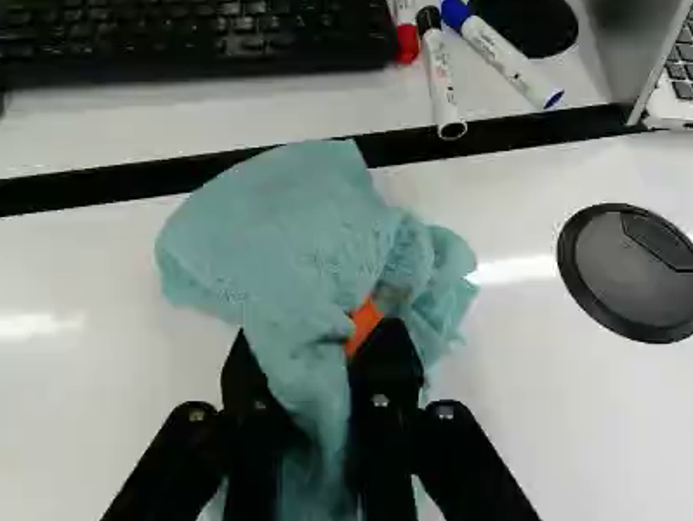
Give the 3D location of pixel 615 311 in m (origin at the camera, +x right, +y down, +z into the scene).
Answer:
(0.153, 0.029, 0.250)

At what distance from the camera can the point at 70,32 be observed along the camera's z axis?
0.881 ft

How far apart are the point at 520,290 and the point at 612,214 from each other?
0.085 meters

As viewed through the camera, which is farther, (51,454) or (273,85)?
(273,85)

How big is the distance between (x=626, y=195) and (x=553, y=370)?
0.440 ft

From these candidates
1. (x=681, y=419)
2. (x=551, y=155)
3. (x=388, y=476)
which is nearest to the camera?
(x=388, y=476)

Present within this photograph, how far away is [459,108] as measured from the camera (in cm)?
29.7

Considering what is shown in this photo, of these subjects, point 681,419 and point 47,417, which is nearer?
point 47,417

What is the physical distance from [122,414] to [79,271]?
9.1cm

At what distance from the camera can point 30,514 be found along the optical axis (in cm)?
19.4

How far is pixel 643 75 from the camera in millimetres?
259

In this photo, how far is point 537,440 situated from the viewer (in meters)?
0.223

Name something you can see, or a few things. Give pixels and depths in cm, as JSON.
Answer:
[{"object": "keyboard", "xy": [110, 26], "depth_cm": 27.2}, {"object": "round black cap", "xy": [636, 275], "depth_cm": 26.0}, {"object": "white table", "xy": [77, 499], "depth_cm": 19.8}]

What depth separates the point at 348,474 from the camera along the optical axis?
0.115 m

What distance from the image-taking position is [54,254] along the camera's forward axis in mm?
245

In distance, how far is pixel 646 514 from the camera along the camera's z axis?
212mm

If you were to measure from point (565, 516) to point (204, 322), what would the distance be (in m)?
0.205

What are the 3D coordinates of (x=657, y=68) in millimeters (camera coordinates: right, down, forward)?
(180, -112, 246)
